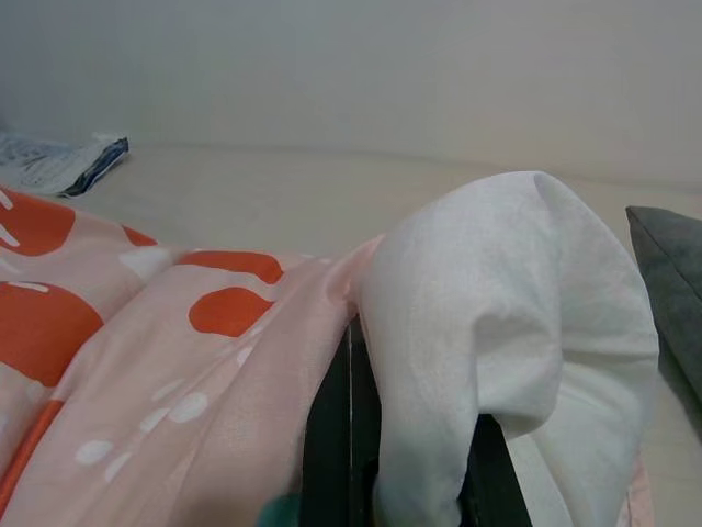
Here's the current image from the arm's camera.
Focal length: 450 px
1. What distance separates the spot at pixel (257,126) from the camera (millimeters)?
Around 880 mm.
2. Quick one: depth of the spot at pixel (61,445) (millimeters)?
Around 119 mm.
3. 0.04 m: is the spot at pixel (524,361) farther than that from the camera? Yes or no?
Yes.
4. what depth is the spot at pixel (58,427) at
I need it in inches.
Around 4.8 in.
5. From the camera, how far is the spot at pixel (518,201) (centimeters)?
Around 8.8 cm.
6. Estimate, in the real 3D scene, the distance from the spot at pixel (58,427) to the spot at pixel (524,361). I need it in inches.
Around 4.9 in.
